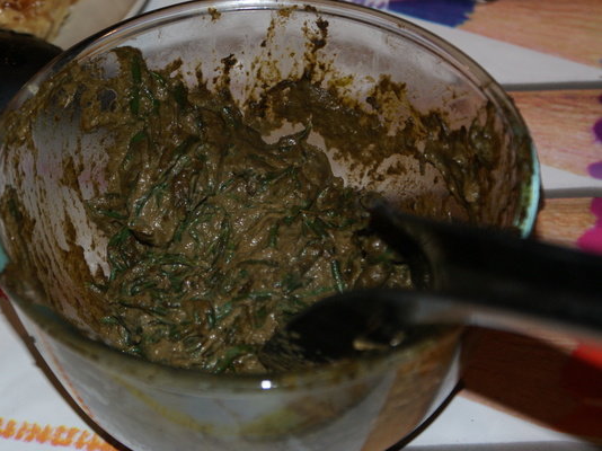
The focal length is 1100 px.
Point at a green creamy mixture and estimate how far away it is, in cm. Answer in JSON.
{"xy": [219, 226], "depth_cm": 38.1}
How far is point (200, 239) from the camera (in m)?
0.38
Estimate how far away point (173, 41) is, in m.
0.38
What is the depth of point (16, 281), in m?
0.31
